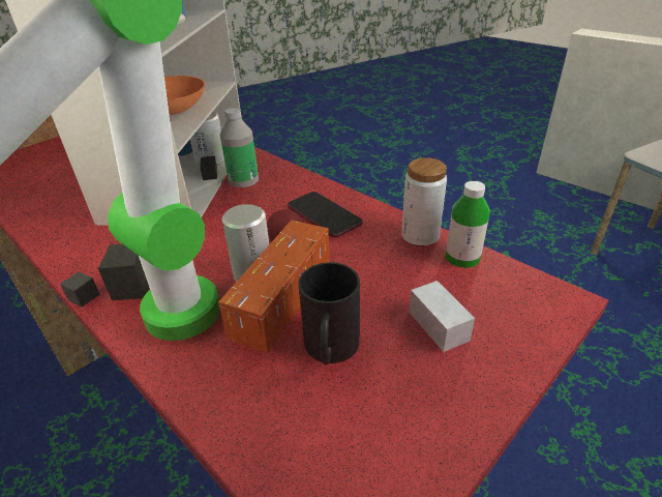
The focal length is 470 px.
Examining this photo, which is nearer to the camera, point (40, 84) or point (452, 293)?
point (40, 84)

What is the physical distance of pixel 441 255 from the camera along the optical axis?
2.689 ft

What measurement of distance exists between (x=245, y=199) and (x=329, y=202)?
0.180 m

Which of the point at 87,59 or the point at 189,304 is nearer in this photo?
the point at 87,59

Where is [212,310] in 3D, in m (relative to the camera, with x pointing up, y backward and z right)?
(-0.091, -0.691, -0.173)

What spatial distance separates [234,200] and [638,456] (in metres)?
1.316

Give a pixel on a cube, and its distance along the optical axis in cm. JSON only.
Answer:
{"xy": [80, 289], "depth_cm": 73.0}

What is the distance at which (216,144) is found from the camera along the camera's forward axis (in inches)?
42.60

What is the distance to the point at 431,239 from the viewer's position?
83.0 centimetres

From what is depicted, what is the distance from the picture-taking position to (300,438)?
1.815ft

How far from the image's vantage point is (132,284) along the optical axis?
2.411ft

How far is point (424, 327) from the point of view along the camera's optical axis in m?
0.681

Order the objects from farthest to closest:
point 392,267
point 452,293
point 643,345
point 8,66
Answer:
1. point 643,345
2. point 392,267
3. point 452,293
4. point 8,66

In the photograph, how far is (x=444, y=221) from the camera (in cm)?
231.5

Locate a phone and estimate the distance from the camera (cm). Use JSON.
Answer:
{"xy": [325, 213], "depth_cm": 92.1}

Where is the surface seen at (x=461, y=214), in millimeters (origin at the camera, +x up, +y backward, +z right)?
(52, -739, 202)

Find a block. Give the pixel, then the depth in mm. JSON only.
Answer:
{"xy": [208, 168], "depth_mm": 1038}

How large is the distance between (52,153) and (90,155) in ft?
1.571

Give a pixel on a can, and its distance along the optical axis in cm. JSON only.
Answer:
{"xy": [208, 140], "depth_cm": 106.5}

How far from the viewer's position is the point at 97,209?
90.9 cm

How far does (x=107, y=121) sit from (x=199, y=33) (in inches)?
15.14
